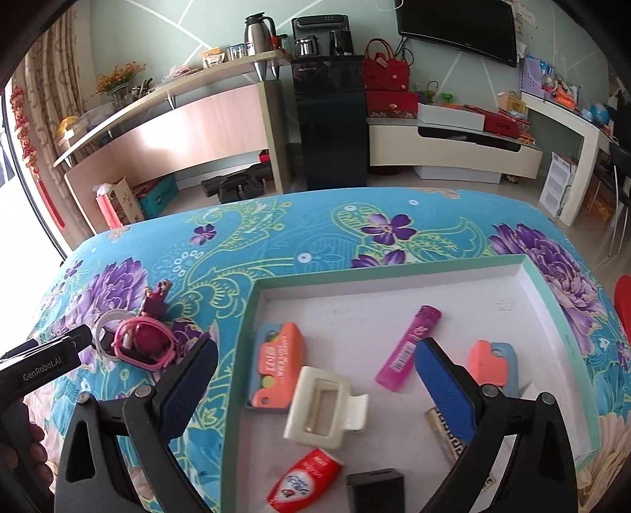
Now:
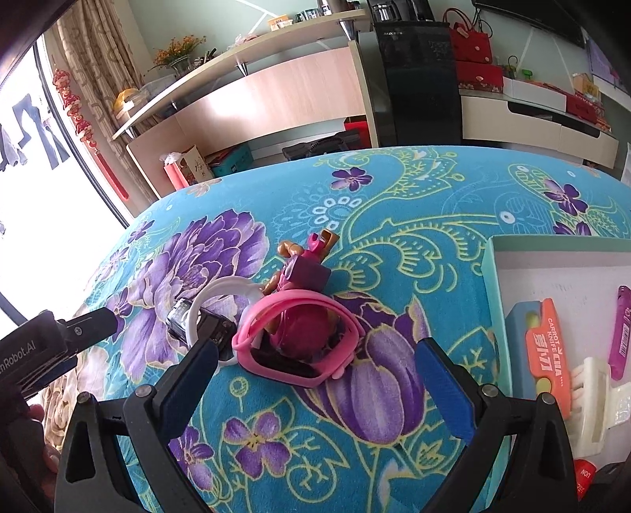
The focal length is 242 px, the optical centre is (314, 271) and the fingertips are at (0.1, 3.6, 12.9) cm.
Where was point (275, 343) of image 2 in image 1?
[136, 345]
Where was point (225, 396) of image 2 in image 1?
[118, 380]
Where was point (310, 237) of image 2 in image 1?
[158, 284]
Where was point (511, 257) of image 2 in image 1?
[284, 291]
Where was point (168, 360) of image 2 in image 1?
[91, 363]
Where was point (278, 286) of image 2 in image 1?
[142, 314]
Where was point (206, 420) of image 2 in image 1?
[108, 395]
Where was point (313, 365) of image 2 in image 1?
[154, 359]
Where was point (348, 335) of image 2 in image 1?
[170, 343]
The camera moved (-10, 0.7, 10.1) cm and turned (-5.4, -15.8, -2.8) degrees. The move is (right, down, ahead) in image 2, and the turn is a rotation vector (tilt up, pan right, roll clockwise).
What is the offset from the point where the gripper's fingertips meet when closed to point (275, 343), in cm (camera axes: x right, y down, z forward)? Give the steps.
Same point in image 1: (136, 345)
Lens distortion: too large to triangulate
Depth ≈ 12.5 cm
Right of the camera ≈ -2.1 cm
Down from the camera ≈ 3.9 cm
From the fingertips = (right, down, depth) - fingertips = (-2.1, 3.9, 12.5) - (0.1, 3.6, 12.9) = (-2.2, 0.3, -0.4) cm
If I closed now, would that point be between the fingertips? maybe
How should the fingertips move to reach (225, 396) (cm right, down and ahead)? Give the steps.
Same point in image 1: (118, 380)
Lens distortion: too large to triangulate
Depth ≈ 13.2 cm
Right of the camera ≈ -5.6 cm
Down from the camera ≈ 7.9 cm
From the fingertips = (right, down, depth) - fingertips = (-5.6, 7.9, 13.2) - (0.1, 3.6, 12.9) = (-5.7, 4.3, 0.3) cm
If I closed now, would that point be between the fingertips? no
